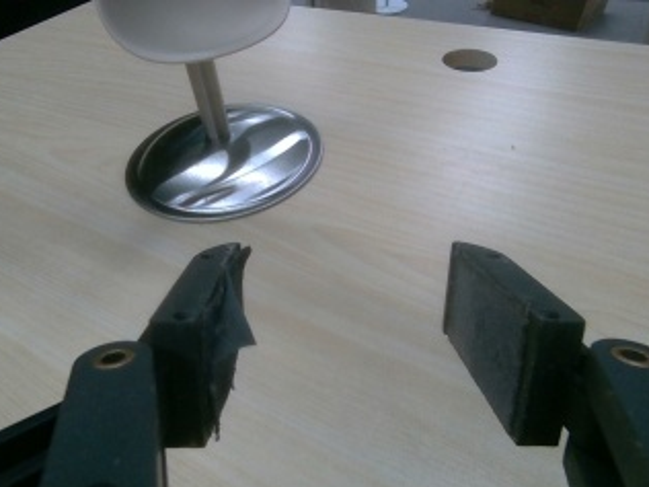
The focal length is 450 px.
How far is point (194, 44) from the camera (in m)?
0.245
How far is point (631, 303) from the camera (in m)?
0.223
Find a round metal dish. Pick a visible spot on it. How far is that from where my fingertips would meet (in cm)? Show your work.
Where the fingertips would meet: pixel (340, 272), depth ≈ 11.2 cm
Round metal dish: pixel (198, 179), depth ≈ 31.6 cm
Ahead = object depth − fingertip depth = 31.6 − 11.2 = 20.4 cm
Right of the fingertips ≈ -8.5 cm
Down from the fingertips ≈ -5.4 cm
Total distance = √(ahead² + right² + down²) = √(20.4² + (-8.5)² + (-5.4)²) = 22.8 cm
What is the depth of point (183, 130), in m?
0.361
